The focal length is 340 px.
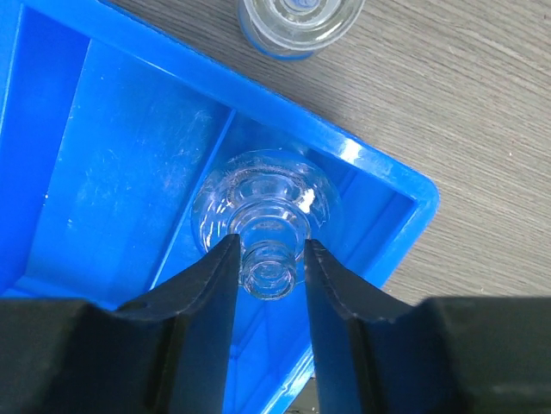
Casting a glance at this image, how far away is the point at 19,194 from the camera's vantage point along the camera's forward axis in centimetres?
18.0

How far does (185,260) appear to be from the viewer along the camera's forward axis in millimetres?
236

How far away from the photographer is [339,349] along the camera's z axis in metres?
0.070

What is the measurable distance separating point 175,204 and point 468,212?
0.664ft

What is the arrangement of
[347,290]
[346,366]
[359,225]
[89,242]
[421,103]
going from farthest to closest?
[89,242] → [421,103] → [359,225] → [347,290] → [346,366]

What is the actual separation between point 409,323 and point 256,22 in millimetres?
99

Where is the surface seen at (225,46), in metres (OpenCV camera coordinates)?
(-0.028, -0.088, 0.184)

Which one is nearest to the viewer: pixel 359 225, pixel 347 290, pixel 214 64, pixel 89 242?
pixel 347 290

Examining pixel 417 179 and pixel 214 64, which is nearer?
pixel 214 64

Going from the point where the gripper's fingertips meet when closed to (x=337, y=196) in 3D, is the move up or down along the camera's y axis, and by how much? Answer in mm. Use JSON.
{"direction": "up", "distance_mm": 23}

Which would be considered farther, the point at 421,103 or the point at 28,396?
the point at 421,103

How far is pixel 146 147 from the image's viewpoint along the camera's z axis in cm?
20.2

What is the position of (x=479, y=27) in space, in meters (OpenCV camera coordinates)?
(0.114, -0.101, 0.188)

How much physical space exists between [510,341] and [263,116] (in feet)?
0.330

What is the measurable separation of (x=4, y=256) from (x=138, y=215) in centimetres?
7.6

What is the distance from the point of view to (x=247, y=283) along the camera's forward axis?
0.441ft

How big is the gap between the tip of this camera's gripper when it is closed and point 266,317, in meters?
0.103

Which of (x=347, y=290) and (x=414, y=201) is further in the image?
(x=414, y=201)

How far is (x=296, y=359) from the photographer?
172 millimetres

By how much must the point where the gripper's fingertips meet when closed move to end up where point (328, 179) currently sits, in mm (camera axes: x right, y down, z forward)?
(29, -31, 20)

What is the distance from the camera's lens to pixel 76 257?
0.751ft

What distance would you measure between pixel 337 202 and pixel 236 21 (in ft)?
0.364

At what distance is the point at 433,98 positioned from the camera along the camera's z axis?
0.203 meters

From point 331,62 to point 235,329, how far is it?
20.1 centimetres

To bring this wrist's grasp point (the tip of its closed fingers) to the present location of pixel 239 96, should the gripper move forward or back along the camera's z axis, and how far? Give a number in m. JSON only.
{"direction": "back", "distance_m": 0.035}

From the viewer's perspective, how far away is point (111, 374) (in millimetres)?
44

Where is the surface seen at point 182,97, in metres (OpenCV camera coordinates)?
(-0.053, -0.062, 0.191)
